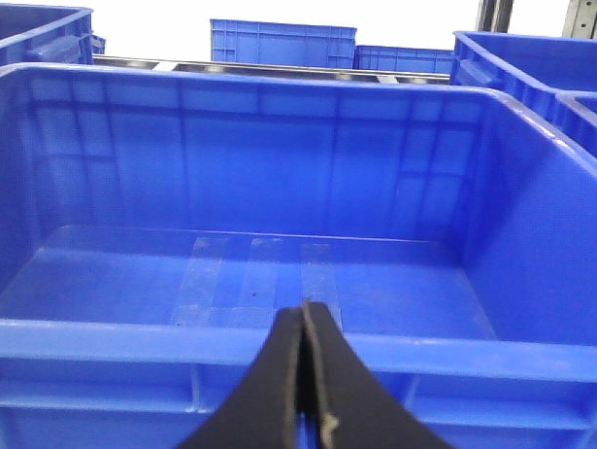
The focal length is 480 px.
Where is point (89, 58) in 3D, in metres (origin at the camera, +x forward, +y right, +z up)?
(0.683, -0.300, 0.238)

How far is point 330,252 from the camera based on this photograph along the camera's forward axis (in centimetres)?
46.8

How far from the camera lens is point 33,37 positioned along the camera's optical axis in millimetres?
521

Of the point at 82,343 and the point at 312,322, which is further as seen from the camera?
the point at 82,343

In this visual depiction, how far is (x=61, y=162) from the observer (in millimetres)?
444

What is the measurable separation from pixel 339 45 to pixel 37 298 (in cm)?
126.8

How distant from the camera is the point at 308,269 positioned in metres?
0.443

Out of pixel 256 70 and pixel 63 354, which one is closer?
pixel 63 354

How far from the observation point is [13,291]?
394mm

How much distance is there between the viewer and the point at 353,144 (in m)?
0.435

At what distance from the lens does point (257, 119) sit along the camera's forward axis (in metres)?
0.421

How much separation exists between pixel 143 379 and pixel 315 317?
83 millimetres

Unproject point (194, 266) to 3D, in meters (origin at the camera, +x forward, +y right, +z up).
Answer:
(0.437, -0.095, -0.038)

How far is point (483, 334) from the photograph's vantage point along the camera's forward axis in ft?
1.260

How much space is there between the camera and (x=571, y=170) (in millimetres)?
300

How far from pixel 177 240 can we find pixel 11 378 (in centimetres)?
31.3

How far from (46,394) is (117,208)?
33.3cm

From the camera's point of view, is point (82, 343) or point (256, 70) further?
point (256, 70)

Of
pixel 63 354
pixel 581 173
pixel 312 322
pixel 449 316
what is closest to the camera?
pixel 312 322

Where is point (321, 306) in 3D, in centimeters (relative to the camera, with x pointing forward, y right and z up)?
(11.4, 0.6, -1.9)

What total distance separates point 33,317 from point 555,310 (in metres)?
0.372

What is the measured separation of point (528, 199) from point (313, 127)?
0.185m

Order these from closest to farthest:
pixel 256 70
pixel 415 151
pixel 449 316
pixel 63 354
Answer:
1. pixel 63 354
2. pixel 449 316
3. pixel 415 151
4. pixel 256 70
